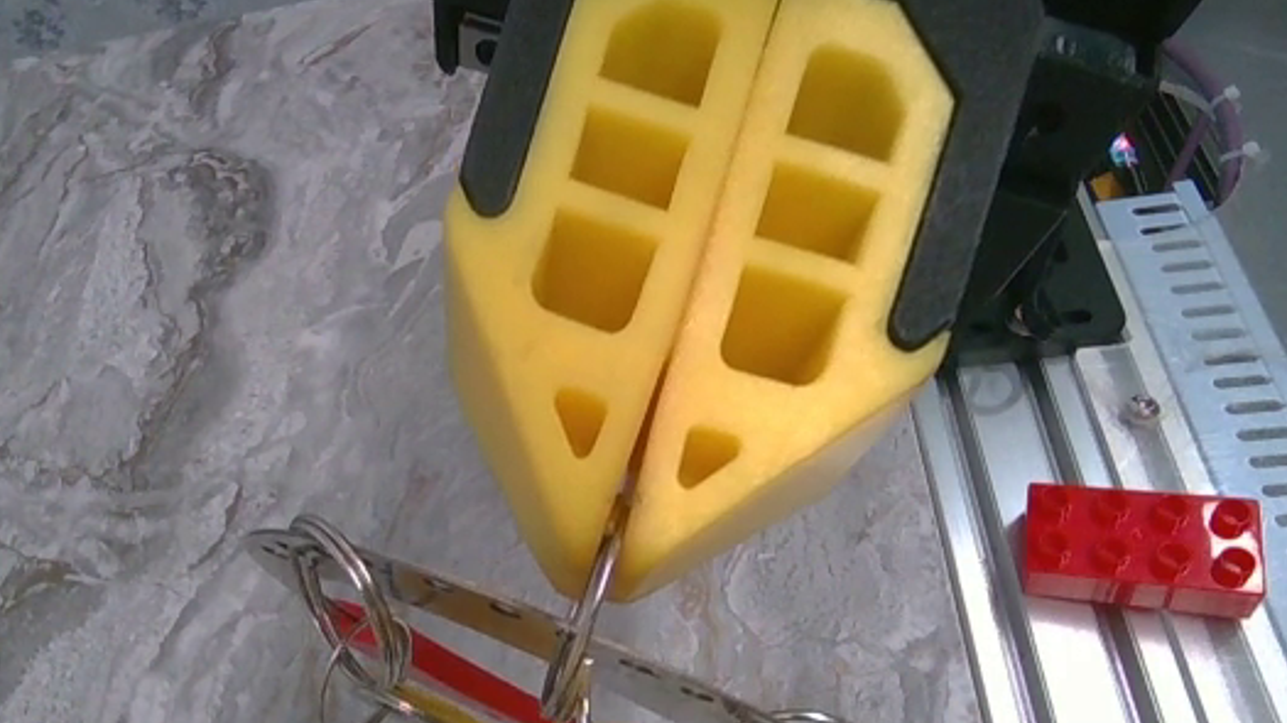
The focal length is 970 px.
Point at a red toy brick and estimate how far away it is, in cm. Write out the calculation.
Location: (1141, 545)
Edges: (1139, 607), (1149, 490)
Apparent size = √((1149 − 1139)² + (607 − 490)²) = 117 px
Real size ≈ 3.6 cm
Distance from the camera = focal length × real size ÷ apparent size = 970 × 3.6 ÷ 117 = 29.8 cm
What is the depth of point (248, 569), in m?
0.376
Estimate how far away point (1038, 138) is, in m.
0.133
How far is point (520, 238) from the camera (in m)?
0.093
